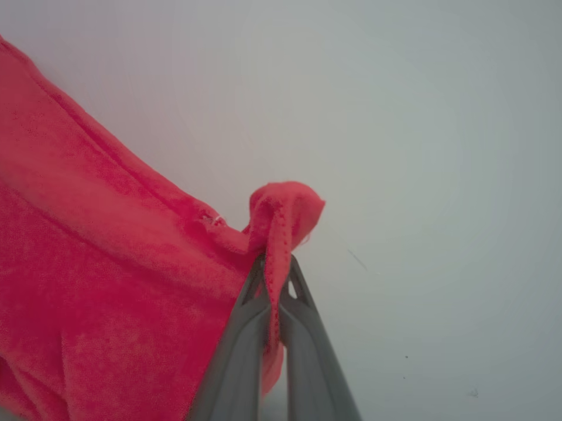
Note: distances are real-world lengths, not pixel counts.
Tell me the distance between pixel x=446, y=100 and pixel x=444, y=140. Reply in plain English.
Answer:
The distance from pixel x=446, y=100 to pixel x=444, y=140 is 3.5 centimetres.
How far does pixel x=444, y=107 lie from the point of view of this shot? Reply in plain English.
Answer:
The picture puts pixel x=444, y=107 at a depth of 24.2 centimetres.
Can you tell if pixel x=335, y=47 is more than 20 centimetres away from the camera? Return a boolean.
Answer:
true
17 centimetres — is pixel x=446, y=100 closer than that to the camera? Return a boolean.
Answer:
false
Pixel x=446, y=136: less than 30 centimetres from camera? Return a boolean.
Answer:
true
